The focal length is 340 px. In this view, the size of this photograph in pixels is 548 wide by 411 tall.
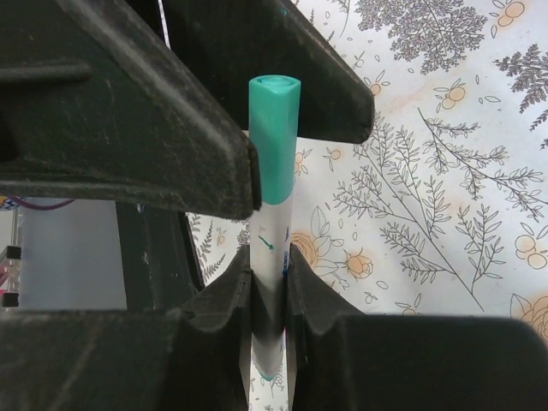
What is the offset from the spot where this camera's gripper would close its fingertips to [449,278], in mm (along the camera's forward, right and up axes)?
(53, 107, -23)

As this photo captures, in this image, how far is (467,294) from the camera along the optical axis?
0.637 ft

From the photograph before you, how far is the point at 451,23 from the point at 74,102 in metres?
0.262

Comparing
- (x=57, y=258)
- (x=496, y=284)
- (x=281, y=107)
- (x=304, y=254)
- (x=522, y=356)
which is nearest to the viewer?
(x=522, y=356)

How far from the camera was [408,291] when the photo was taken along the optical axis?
215 millimetres

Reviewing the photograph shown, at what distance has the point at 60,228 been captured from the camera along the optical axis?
2.000 ft

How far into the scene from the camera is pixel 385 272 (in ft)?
0.744

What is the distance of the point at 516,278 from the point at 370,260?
0.277 feet

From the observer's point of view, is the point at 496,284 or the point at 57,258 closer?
the point at 496,284

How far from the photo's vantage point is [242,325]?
79 millimetres

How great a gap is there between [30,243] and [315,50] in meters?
0.808

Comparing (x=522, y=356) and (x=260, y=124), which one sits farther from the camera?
(x=260, y=124)

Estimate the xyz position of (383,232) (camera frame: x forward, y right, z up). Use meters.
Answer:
(0.234, 0.076, -0.016)

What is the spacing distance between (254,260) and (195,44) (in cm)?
7.2

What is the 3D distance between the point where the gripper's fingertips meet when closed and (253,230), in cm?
5.2

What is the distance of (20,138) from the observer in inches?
3.16

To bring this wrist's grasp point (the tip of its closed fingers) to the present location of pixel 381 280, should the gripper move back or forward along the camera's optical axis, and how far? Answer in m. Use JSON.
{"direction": "forward", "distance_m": 0.078}

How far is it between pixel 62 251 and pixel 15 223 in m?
0.325

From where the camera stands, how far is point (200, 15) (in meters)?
0.102

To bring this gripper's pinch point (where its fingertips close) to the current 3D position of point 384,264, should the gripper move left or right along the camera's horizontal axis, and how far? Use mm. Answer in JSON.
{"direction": "right", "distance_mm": 76}

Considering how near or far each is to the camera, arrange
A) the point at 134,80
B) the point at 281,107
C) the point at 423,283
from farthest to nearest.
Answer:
1. the point at 423,283
2. the point at 281,107
3. the point at 134,80

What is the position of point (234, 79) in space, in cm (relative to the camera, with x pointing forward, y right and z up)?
(10.5, -1.3, 4.1)

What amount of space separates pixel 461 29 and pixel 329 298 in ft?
0.774

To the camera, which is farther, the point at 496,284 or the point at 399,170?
the point at 399,170

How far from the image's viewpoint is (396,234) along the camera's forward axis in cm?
22.7

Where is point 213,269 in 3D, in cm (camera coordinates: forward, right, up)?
(33.2, -6.0, -5.9)

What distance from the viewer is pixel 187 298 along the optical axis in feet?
1.142
